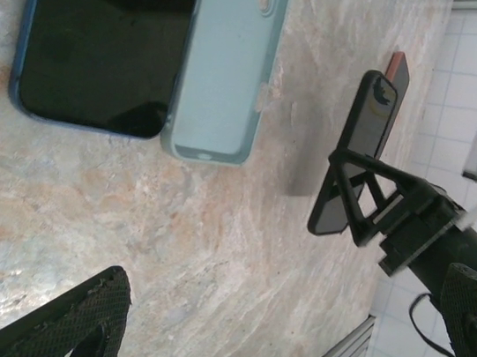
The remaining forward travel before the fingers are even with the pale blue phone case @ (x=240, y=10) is 176 millimeters.
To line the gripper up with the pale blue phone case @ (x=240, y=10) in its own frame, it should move 29 millimeters to the left and 60 millimeters up.
